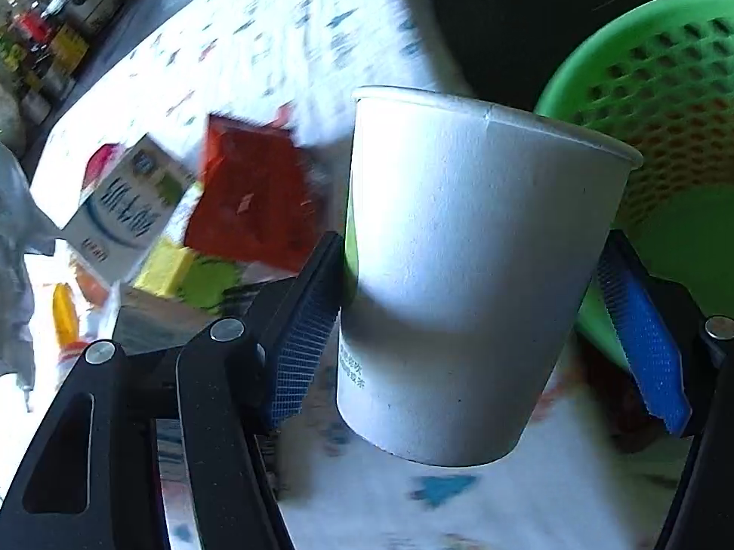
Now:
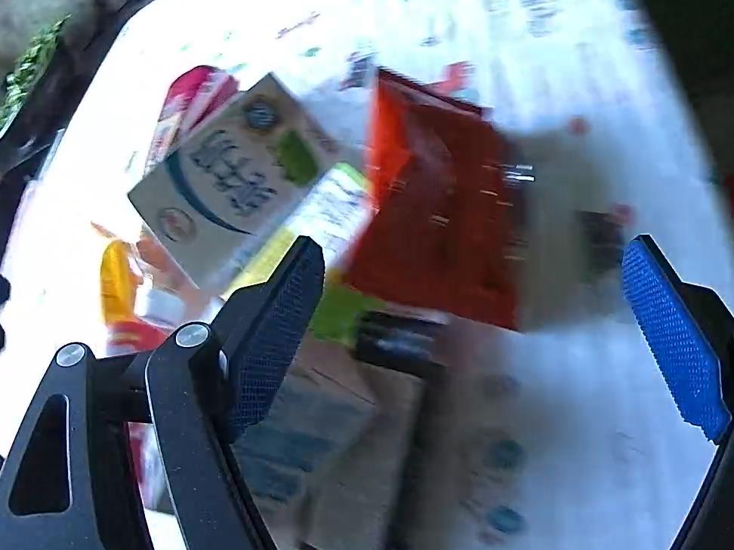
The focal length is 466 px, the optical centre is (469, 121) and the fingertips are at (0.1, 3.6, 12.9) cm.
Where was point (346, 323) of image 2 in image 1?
[213, 297]
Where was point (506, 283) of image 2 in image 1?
[305, 243]
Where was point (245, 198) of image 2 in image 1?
[138, 223]
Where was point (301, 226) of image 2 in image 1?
[171, 231]
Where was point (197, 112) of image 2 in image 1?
[105, 175]
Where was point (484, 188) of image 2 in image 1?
[279, 177]
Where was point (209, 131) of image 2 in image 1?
[110, 180]
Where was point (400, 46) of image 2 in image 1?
[248, 101]
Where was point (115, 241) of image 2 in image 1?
[59, 285]
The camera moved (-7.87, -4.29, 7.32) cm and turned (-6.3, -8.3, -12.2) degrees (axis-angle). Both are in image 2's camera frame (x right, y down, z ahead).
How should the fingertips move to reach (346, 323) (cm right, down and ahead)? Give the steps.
In image 1: (213, 297)
Lens distortion: large, but it mostly cancels out here
Without the rotation = (213, 297) rotated by (6.3, 8.3, 12.2) degrees = (278, 186)
Shift in y = 186 - 323 = -137 px
Pixels from centre = 186 - 121 = 65 px
Depth = (focal length * move down - pixels from centre * move ahead) / shift = (466 * (-4.29) - 65 * 7.32) / (-137) = (-1999.14 - 475.8) / (-137) = -2474.94 / (-137) = 18.1 cm
Right of the camera ≈ -5.3 cm
Down from the camera ≈ 8.7 cm
Offset = (right, down, depth) - fingertips = (-5.3, 8.7, 18.1) - (0.1, 3.6, 12.9) = (-5.4, 5.1, 5.2) cm
Would the fingertips close on that exact spot? no
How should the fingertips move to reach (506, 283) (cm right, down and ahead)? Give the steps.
In image 1: (305, 243)
Lens distortion: too large to triangulate
Depth ≈ 18.4 cm
Right of the camera ≈ 1.5 cm
Down from the camera ≈ 6.7 cm
Offset = (right, down, depth) - fingertips = (1.5, 6.7, 18.4) - (0.1, 3.6, 12.9) = (1.4, 3.1, 5.5) cm
Would the fingertips close on that exact spot? no
